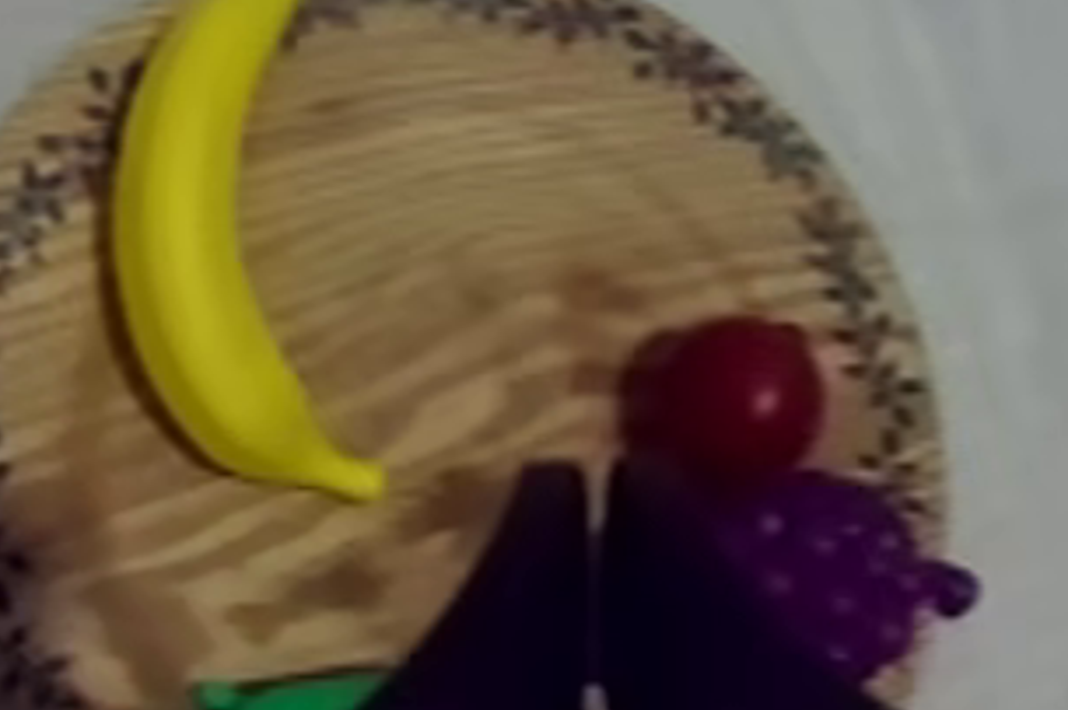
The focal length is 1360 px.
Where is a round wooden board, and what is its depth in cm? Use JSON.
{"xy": [484, 187], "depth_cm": 42.2}
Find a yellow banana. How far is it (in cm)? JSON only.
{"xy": [211, 222], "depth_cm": 34.5}
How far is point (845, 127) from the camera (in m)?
0.487
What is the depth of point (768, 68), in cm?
48.2
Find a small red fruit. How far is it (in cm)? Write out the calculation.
Pixel: (733, 396)
Opposite edges: (723, 320), (723, 477)
Span in the image = 477 − 320 = 157 px
Physical span ≈ 4.6 cm
Distance = focal length × physical span ÷ span in the image = 1360 × 4.6 ÷ 157 = 39.8 cm
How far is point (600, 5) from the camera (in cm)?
44.5
